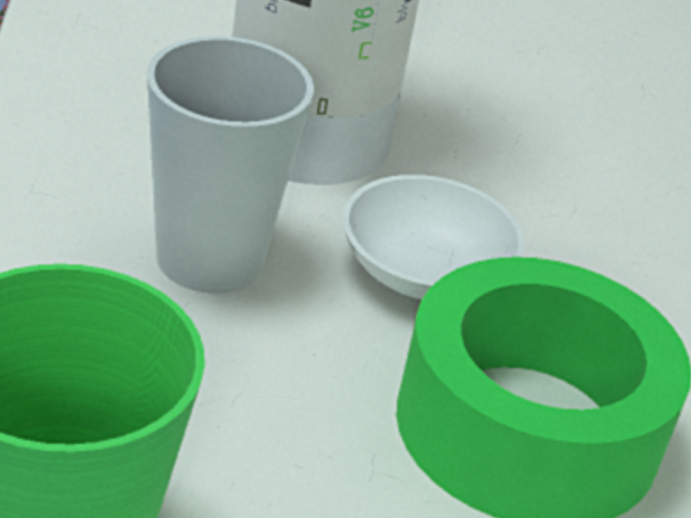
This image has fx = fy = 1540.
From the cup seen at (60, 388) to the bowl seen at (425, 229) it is 24.0 cm.
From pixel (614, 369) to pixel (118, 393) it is 21.8 cm.
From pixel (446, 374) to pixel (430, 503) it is 5.3 cm.
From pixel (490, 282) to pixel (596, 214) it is 15.6 cm.
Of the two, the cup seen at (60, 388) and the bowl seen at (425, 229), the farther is the bowl.
